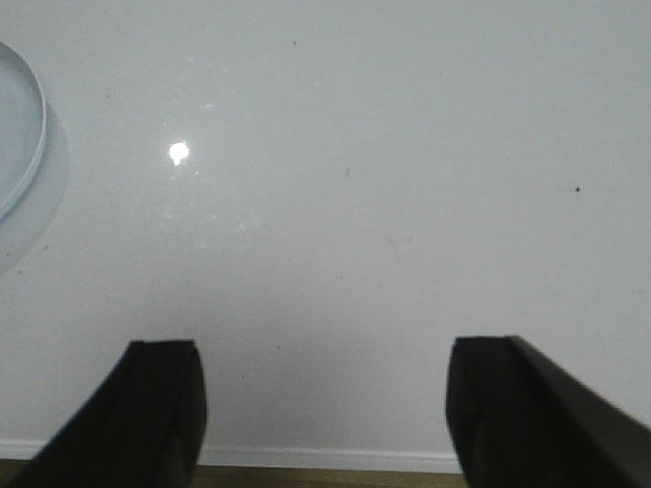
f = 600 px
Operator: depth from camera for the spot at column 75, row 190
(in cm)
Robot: Approx. 39 cm
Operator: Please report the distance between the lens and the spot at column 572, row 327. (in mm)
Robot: Approx. 359 mm
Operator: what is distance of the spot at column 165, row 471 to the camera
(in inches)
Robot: Approx. 3 in
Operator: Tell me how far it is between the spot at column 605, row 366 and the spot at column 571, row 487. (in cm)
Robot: Approx. 30 cm
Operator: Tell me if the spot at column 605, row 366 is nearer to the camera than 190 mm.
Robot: Nope
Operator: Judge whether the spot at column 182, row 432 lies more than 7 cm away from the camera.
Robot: Yep
